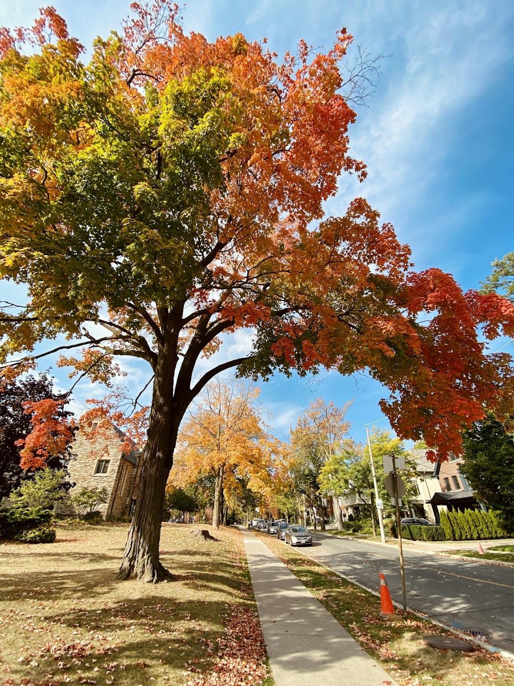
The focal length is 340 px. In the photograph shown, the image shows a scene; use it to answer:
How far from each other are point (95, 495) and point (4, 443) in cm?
843

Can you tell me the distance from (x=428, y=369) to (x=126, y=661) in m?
6.83

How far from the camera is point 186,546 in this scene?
1587cm

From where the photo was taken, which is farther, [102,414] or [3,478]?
[3,478]

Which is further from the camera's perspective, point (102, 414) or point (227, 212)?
point (102, 414)

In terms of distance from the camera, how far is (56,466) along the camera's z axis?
19922mm

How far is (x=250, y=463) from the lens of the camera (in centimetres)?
2328

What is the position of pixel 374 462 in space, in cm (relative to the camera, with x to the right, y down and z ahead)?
(1107, 1124, 3145)

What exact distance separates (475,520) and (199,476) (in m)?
23.6

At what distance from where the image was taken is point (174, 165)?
610 centimetres

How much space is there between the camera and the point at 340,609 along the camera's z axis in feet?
25.1

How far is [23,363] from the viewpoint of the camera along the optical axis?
33.6 ft

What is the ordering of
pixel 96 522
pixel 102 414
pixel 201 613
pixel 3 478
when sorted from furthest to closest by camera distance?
pixel 96 522, pixel 3 478, pixel 102 414, pixel 201 613

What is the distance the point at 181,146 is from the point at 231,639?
27.3 feet

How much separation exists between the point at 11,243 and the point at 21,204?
2.10ft

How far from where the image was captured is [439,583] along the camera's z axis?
11039 millimetres

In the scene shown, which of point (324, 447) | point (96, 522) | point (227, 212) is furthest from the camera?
point (324, 447)

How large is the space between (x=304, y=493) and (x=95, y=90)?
46416mm

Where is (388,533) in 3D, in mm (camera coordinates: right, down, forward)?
(12389, 17941, 31609)

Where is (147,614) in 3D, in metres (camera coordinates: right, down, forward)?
(-1.90, 4.72, 5.84)

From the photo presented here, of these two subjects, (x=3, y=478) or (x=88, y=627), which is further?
(x=3, y=478)

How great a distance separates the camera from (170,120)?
6.05 metres

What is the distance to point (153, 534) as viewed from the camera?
832cm
